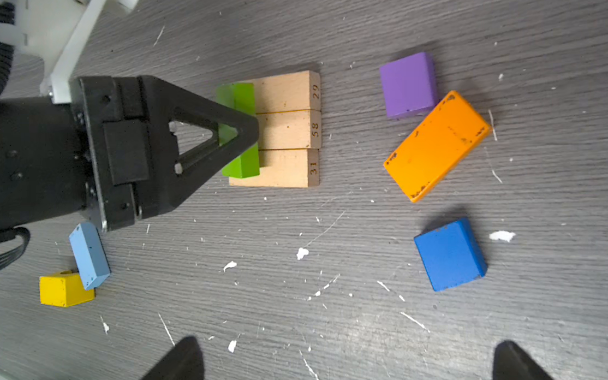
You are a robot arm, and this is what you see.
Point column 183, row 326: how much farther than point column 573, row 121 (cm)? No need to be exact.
19 centimetres
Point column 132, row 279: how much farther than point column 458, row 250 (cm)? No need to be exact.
21 centimetres
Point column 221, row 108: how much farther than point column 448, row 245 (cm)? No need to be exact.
3 centimetres
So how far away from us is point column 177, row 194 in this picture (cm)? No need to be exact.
21 centimetres
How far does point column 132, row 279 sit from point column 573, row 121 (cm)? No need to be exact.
40 centimetres
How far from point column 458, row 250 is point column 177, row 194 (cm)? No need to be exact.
15 centimetres
